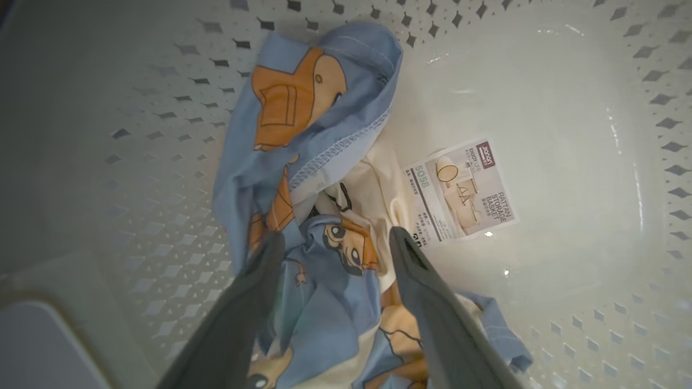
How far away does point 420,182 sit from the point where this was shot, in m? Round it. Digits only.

0.15

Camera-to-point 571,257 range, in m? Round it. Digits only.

0.14

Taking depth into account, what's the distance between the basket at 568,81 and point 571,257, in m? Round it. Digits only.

0.09

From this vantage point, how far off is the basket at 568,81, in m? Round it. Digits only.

0.12

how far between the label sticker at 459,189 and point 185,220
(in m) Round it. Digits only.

0.15

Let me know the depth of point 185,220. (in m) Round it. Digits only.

0.14

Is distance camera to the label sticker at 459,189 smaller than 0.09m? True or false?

false

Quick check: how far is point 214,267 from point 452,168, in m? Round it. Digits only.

0.15

